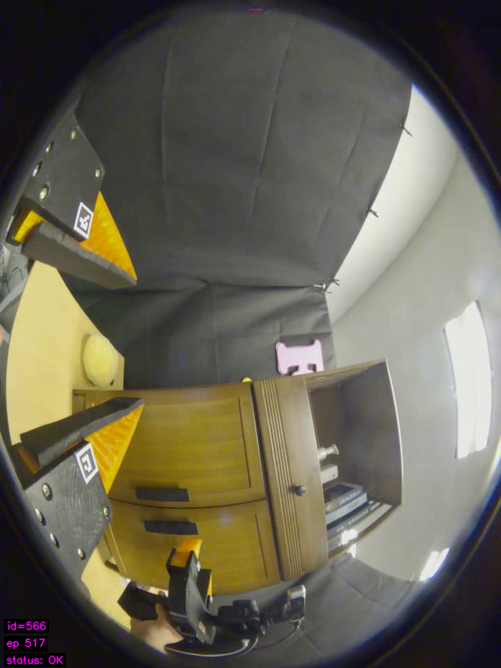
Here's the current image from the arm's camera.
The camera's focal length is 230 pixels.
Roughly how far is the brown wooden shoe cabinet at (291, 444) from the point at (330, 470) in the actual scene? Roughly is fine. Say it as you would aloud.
Nineteen centimetres
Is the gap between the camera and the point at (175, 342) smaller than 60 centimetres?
Nope
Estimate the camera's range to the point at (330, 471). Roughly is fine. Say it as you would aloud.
Forty-seven centimetres
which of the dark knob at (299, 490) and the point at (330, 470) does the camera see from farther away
The point at (330, 470)
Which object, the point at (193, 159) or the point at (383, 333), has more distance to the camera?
The point at (383, 333)
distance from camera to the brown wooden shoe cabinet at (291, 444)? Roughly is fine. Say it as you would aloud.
Forty-three centimetres
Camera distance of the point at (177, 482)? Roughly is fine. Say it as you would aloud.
Thirty-four centimetres
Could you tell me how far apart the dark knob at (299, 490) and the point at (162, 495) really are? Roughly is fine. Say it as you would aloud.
Thirty-one centimetres
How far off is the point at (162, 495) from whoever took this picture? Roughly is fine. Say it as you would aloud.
Thirty-one centimetres
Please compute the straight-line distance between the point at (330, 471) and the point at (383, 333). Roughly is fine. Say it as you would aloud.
Seventy-four centimetres
